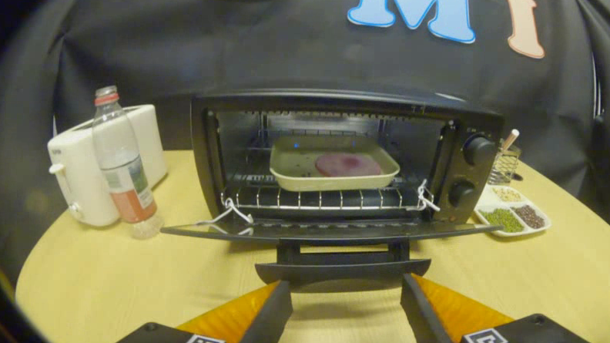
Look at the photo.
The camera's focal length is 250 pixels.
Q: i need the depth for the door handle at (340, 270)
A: 5.9 in
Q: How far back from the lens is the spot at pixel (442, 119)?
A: 9.3 in
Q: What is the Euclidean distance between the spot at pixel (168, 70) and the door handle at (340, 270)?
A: 25.5 in
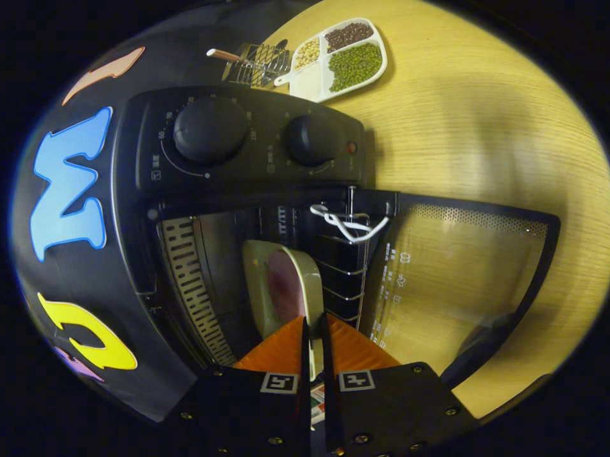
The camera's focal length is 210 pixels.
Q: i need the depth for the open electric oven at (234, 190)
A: 4.1 in
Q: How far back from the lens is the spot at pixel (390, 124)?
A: 5.9 in
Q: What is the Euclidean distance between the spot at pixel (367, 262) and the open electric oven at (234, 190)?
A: 4.0 in
